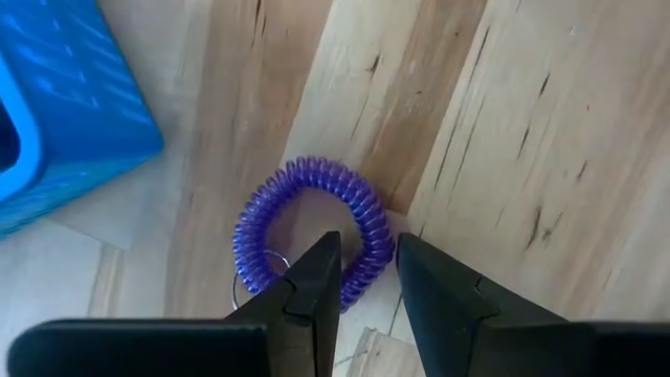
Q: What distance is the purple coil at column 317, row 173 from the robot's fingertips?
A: 31 millimeters.
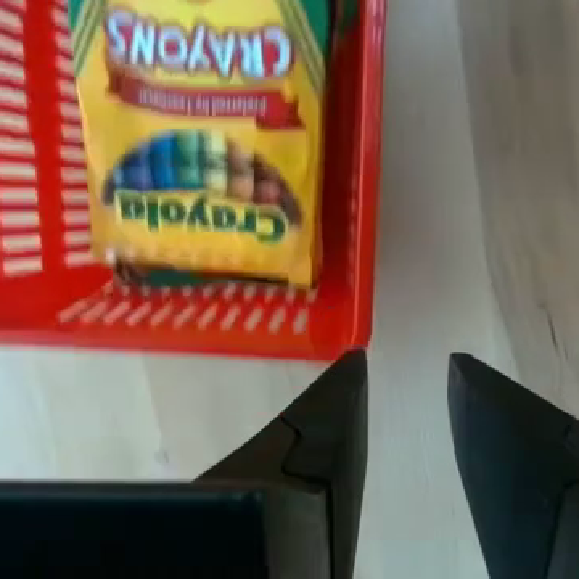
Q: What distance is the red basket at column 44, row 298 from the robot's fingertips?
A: 119 millimeters.
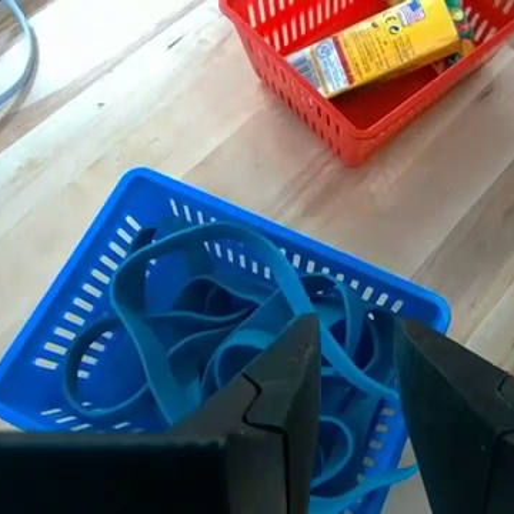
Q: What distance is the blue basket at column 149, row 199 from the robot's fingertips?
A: 137 millimeters.
